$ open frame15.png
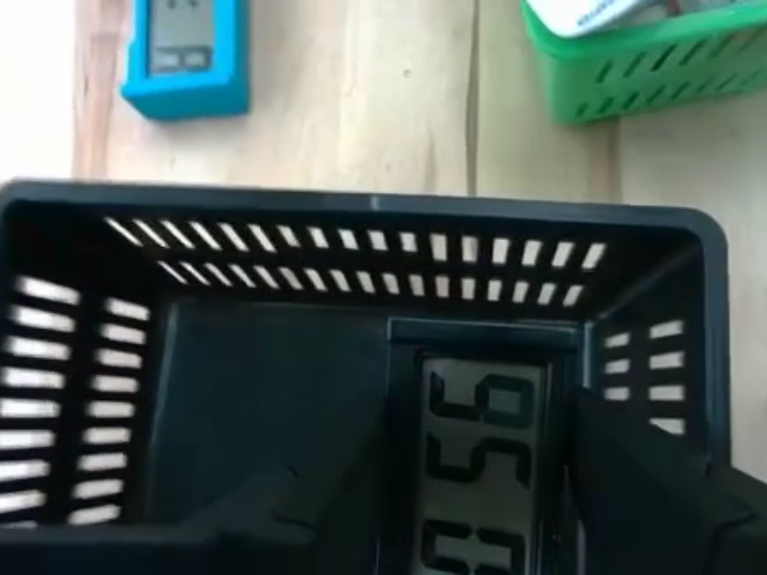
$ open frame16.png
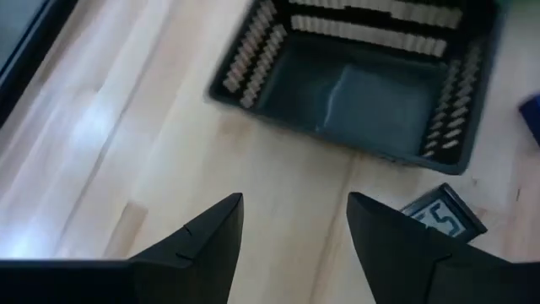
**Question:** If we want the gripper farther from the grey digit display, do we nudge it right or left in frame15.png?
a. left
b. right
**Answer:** b

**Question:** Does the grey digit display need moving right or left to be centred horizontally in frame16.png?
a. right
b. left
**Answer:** b

